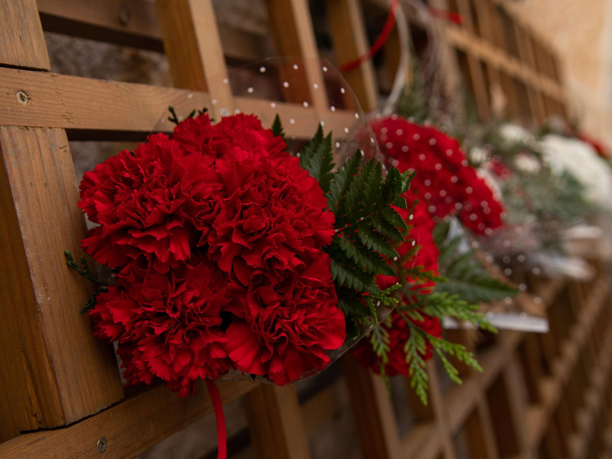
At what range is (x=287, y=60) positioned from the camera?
0.58 meters

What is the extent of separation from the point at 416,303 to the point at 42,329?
34 cm

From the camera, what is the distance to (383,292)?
1.41ft

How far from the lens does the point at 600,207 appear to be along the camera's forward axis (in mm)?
1494

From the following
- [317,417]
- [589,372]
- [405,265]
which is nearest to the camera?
[405,265]

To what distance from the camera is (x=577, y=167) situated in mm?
1477

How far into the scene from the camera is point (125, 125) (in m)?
0.53

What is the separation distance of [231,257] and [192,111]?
198 mm

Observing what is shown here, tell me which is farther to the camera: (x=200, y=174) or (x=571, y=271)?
(x=571, y=271)

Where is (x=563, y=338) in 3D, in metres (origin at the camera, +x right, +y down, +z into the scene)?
(0.96, 0.41, 1.99)

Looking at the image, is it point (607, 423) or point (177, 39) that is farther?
point (607, 423)

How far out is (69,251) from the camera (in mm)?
454

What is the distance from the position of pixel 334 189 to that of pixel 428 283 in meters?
0.16

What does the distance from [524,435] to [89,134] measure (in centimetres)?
130

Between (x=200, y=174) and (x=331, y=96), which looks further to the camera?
(x=331, y=96)

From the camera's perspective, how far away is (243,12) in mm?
1119

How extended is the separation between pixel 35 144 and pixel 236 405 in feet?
2.15

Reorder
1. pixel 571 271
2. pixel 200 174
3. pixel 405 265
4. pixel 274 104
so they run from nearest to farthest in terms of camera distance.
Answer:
pixel 200 174 < pixel 405 265 < pixel 274 104 < pixel 571 271

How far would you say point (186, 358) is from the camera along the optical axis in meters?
0.39

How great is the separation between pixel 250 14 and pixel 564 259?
92cm

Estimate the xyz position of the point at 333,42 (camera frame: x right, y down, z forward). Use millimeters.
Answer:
(53, -355, 1023)

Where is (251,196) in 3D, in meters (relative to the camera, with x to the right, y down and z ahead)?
(-0.04, -0.02, 0.40)

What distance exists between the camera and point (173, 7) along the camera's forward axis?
63 centimetres
